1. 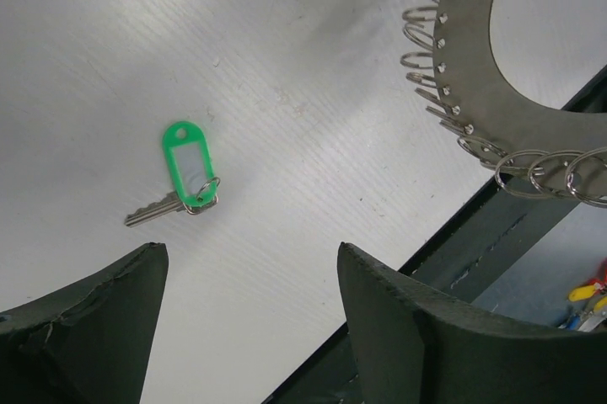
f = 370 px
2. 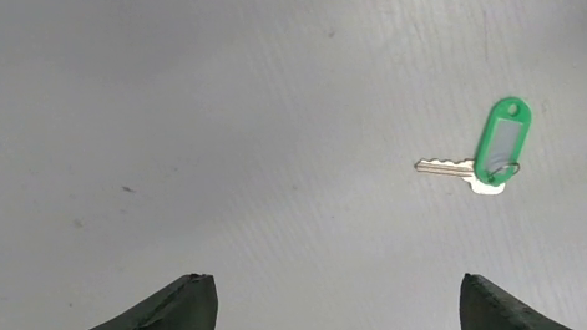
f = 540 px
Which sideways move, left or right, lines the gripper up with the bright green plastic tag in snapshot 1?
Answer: Left
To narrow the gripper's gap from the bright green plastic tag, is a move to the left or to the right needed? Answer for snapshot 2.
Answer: Right
